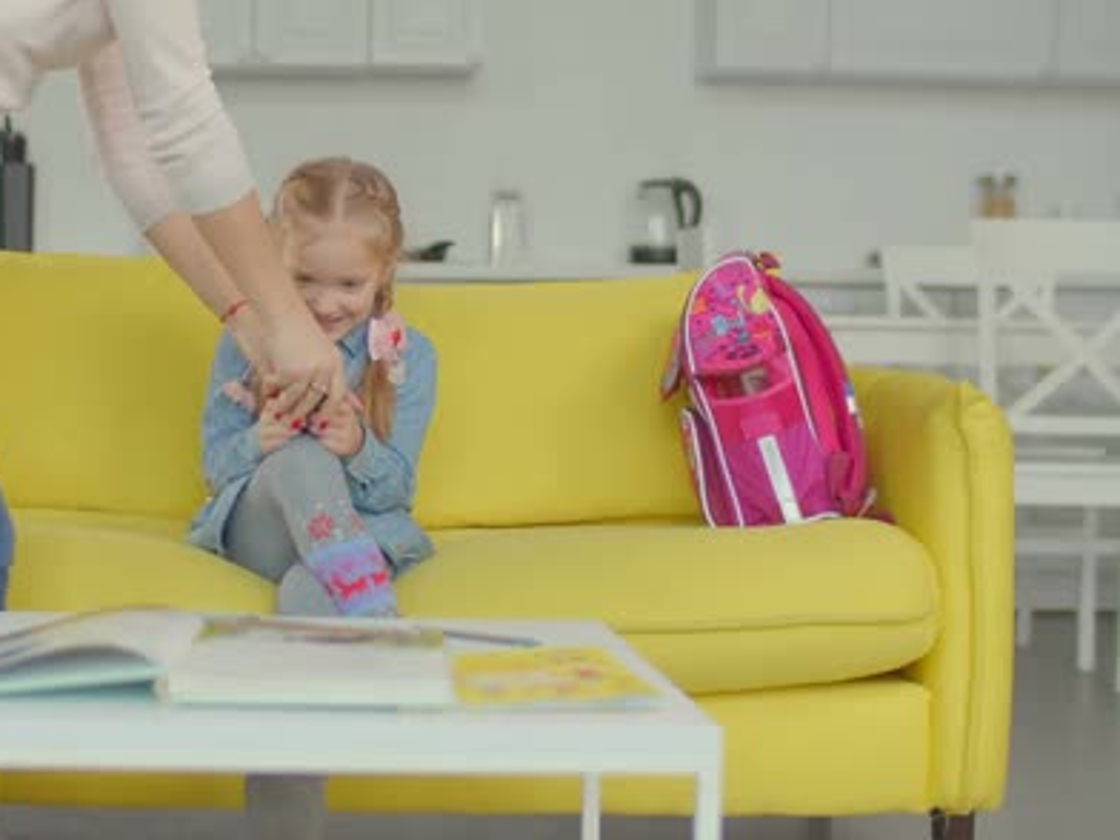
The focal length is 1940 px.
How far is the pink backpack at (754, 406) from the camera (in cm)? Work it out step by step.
Opposite edges: (718, 261), (799, 523)
Actual size ≈ 35.0 cm
Size in the image = √((799 - 718)² + (523 - 261)²) = 274 px
Distance from the camera = focal length · actual size / size in the image = 1940 · 35.0 / 274 = 247.8 cm
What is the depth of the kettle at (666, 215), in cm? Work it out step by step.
Opposite edges: (666, 176), (666, 265)
Actual size ≈ 23.8 cm
Size in the image = 265 - 176 = 89 px
Distance from the camera = focal length · actual size / size in the image = 1940 · 23.8 / 89 = 518.8 cm
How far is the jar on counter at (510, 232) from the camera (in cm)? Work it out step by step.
Opposite edges: (508, 188), (508, 266)
Actual size ≈ 20.6 cm
Size in the image = 266 - 188 = 78 px
Distance from the camera = focal length · actual size / size in the image = 1940 · 20.6 / 78 = 512.4 cm
